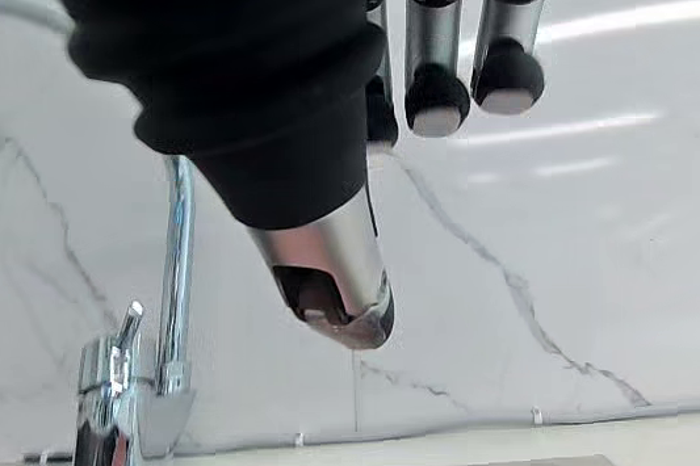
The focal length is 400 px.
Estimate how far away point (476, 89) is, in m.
0.129
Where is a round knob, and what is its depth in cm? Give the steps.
Pixel: (437, 103)
Edge pixels: (406, 101), (469, 101)
Size in pixels = 469 - 406 = 63 px
True size ~ 2.0 cm
Depth = focal length * true size / size in pixels = 400 * 2.0 / 63 = 12.7 cm
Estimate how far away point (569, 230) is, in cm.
33.7
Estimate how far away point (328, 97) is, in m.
0.051
